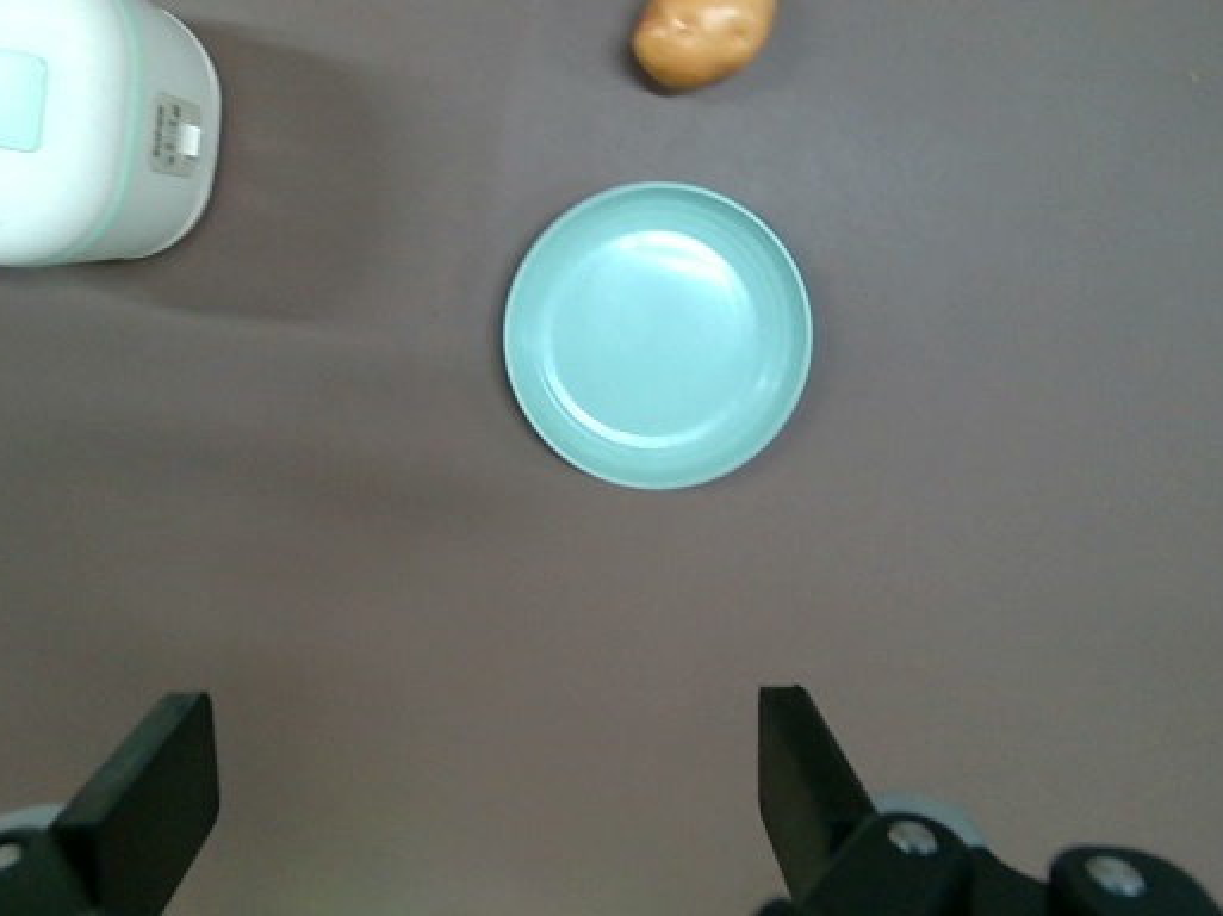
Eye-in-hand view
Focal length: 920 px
If the robot turned its wrist camera as little as possible so that the green button at column 15, row 75 ended up dead centre, would it turn left or right?
=> left
Taking x to grow rightward, would the offset dx = x_object - x_centre for the green button at column 15, row 75 be negative or positive?
=> negative
If each had a box made to fit it snugly and you swapped their boxes, which would not fit in its new box, the green button at column 15, row 75 or the plate at column 656, row 337?
=> the plate
